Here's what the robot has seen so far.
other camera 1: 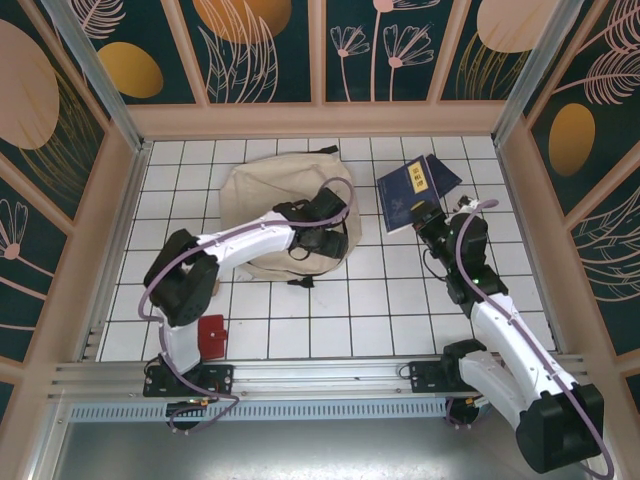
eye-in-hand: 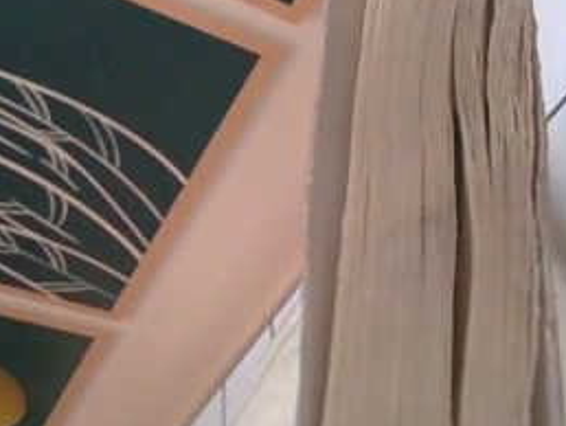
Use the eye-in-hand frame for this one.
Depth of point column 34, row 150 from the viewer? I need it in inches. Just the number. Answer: 25.9
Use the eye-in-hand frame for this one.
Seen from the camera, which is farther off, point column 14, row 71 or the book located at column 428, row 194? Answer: point column 14, row 71
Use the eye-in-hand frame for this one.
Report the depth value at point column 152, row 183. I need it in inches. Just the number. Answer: 26.8
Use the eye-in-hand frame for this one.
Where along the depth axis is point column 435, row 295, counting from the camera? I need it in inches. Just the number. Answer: 2.6
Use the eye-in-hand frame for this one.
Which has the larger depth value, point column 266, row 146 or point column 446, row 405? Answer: point column 266, row 146
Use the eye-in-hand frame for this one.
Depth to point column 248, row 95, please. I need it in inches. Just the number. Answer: 24.4
